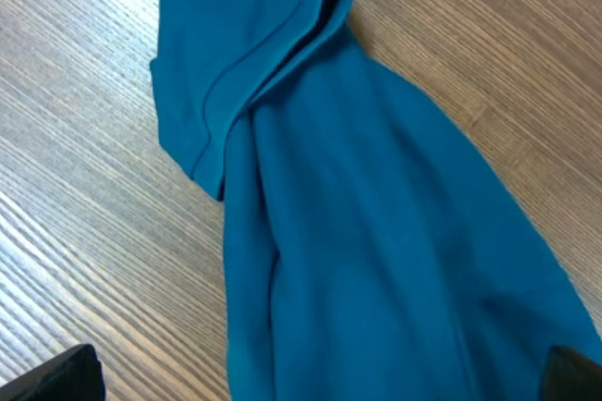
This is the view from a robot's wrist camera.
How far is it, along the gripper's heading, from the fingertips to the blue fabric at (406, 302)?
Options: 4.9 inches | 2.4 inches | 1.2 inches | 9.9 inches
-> 4.9 inches
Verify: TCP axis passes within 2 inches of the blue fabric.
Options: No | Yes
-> No
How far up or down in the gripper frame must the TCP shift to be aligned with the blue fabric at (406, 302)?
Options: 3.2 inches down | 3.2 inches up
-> 3.2 inches down
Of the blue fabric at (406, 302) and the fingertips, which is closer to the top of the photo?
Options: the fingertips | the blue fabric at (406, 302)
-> the blue fabric at (406, 302)
